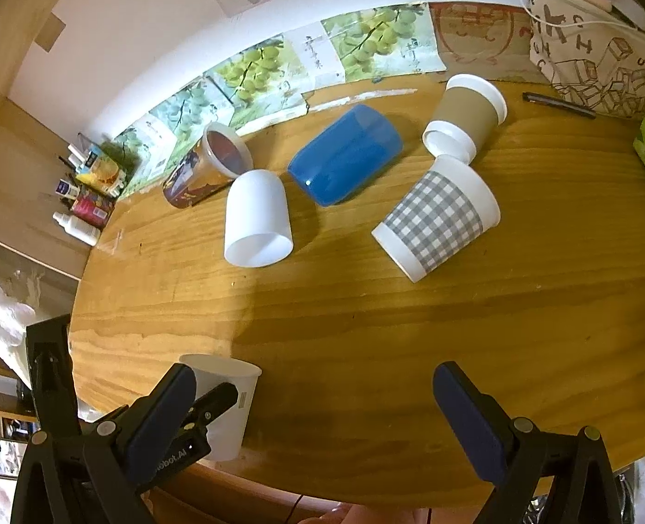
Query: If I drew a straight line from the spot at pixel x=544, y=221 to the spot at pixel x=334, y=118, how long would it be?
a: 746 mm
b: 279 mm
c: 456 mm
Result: b: 279 mm
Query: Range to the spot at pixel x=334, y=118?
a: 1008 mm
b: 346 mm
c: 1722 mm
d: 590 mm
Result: b: 346 mm
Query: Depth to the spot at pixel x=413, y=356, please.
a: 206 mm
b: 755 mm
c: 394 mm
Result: a: 206 mm
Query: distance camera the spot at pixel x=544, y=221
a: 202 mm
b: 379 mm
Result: a: 202 mm
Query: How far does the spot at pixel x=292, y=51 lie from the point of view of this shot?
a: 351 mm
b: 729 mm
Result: a: 351 mm
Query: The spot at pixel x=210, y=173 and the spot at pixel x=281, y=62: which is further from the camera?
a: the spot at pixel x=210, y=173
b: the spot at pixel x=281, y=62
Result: b: the spot at pixel x=281, y=62
